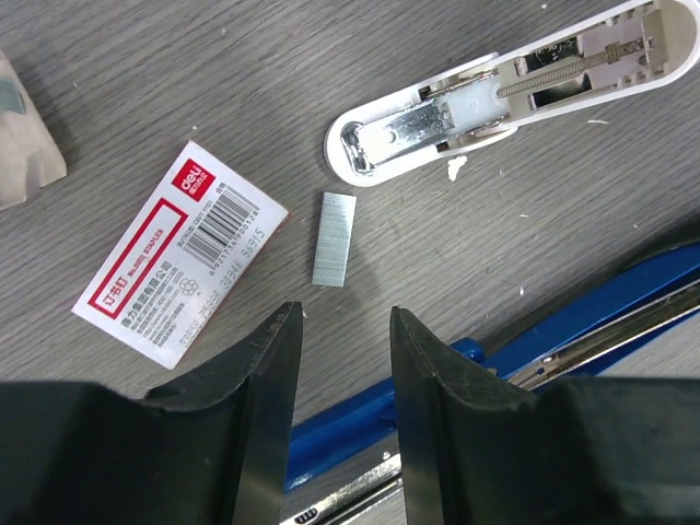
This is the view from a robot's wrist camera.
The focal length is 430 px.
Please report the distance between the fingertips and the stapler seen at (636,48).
4.4 in

